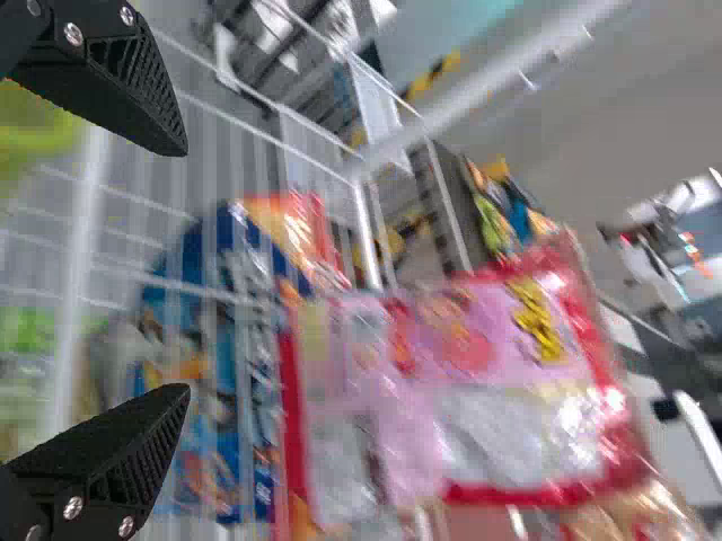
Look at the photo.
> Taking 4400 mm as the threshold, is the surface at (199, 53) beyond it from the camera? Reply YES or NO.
NO
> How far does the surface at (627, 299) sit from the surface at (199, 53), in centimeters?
641.4 cm
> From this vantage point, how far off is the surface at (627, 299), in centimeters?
629.5 cm
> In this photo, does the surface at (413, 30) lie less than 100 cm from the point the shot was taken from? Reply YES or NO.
NO
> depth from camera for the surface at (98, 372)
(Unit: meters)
0.399 m
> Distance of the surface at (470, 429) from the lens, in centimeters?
25.1 cm
